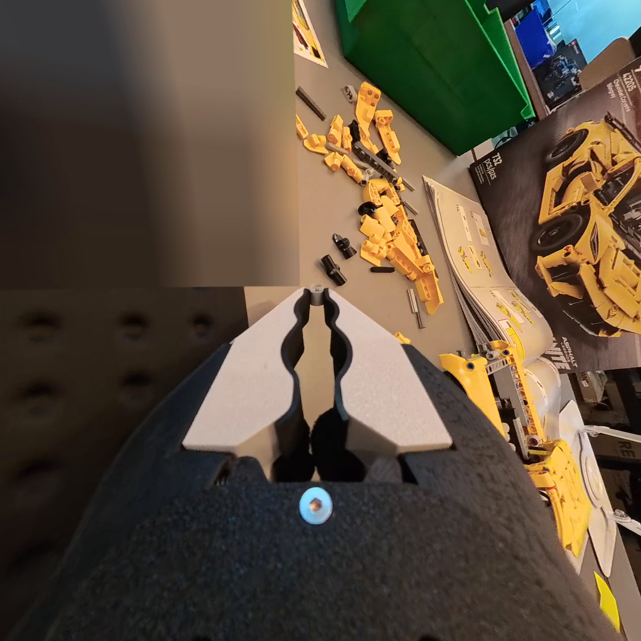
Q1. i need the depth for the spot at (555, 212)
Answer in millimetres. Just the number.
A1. 405

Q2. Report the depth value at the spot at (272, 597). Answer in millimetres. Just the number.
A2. 40

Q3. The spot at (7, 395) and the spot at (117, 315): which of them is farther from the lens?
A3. spot at (117, 315)

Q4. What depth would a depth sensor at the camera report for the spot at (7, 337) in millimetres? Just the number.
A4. 79

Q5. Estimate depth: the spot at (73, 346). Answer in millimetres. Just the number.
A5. 87

